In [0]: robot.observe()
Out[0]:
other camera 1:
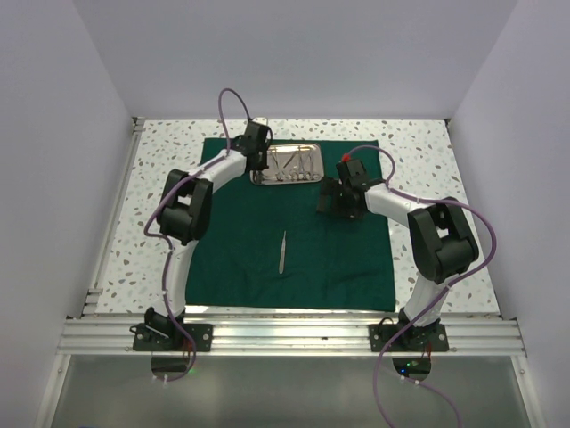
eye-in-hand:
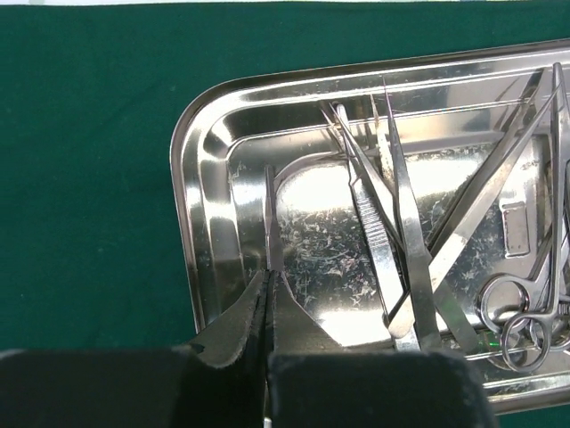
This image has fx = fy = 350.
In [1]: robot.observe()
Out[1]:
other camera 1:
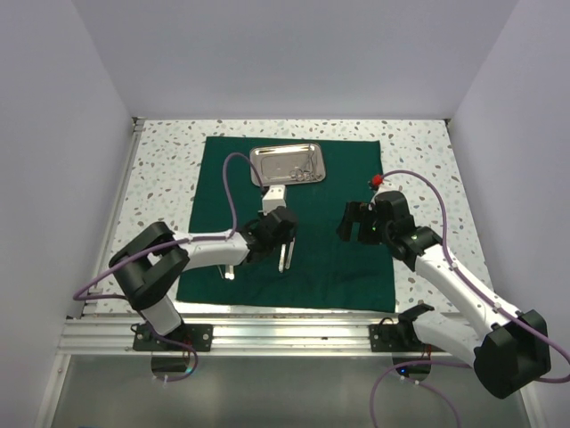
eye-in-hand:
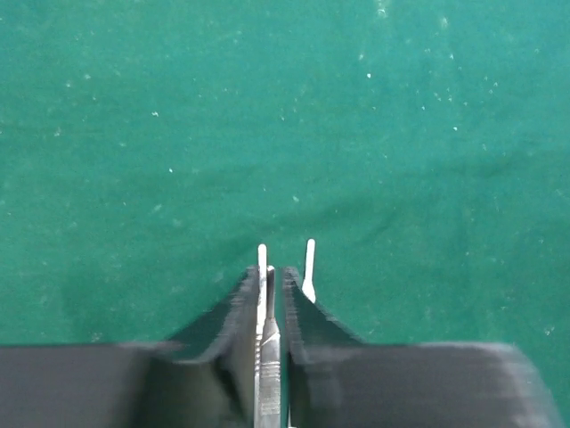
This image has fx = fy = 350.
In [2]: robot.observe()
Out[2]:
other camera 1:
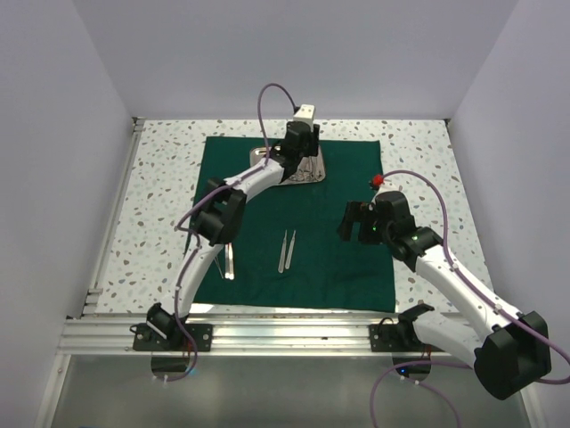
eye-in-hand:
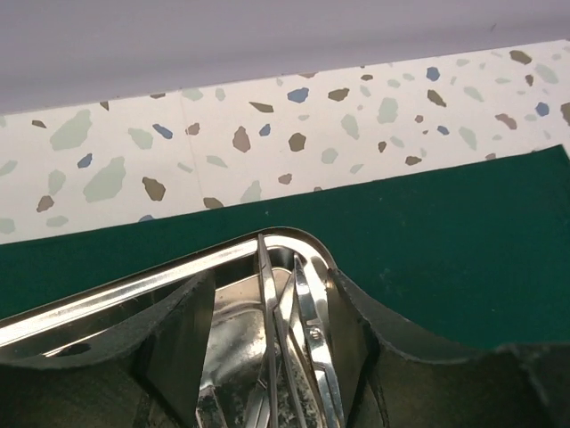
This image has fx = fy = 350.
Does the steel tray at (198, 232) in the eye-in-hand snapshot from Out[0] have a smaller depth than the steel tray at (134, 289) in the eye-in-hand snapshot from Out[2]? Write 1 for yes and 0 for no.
1
